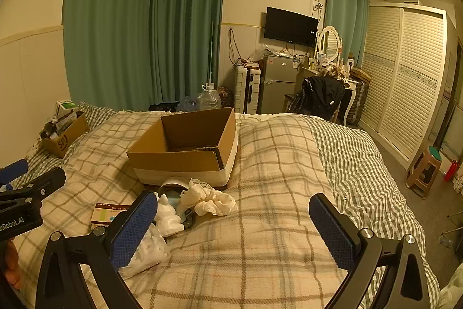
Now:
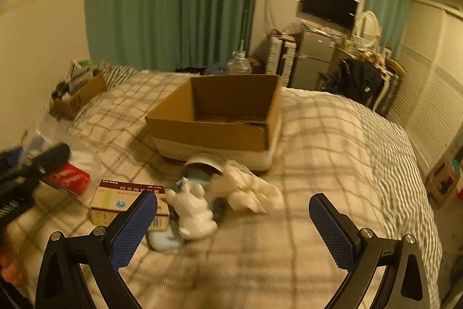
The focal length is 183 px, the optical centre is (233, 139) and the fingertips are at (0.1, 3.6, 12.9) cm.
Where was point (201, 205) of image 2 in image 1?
[174, 214]
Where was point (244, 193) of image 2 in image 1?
[205, 202]
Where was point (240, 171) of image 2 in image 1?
[202, 187]
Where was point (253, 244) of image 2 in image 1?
[213, 237]
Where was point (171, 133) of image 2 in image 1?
[148, 163]
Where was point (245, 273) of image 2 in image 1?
[207, 256]
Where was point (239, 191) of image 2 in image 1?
[202, 201]
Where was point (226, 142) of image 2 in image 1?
[190, 166]
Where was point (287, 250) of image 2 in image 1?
[238, 238]
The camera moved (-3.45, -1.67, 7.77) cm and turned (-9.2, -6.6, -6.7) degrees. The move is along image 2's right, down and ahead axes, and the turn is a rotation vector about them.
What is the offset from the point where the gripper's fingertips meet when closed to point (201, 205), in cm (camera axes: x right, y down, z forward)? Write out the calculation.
Match in image 1: (174, 214)
Lens distortion: too large to triangulate
Depth ≈ 22.1 cm
Right of the camera ≈ -4.1 cm
Down from the camera ≈ 8.3 cm
Offset = (right, down, depth) - fingertips = (-4.1, 8.3, 22.1) - (0.1, 3.6, 12.9) = (-4.2, 4.7, 9.2) cm
Between the fingers? no
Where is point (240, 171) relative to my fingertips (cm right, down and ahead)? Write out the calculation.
Match in image 1: (202, 187)
Lens distortion: too large to triangulate
Depth ≈ 23.9 cm
Right of the camera = (x - centre x) · depth / focal length = (240 - 233) · 23.9 / 183 = 0.9 cm
Down from the camera = (y - centre y) · depth / focal length = (171 - 139) · 23.9 / 183 = 4.2 cm
Offset = (right, down, depth) - fingertips = (0.9, 4.2, 23.9) - (0.1, 3.6, 12.9) = (0.8, 0.6, 11.0) cm
Between the fingers? no
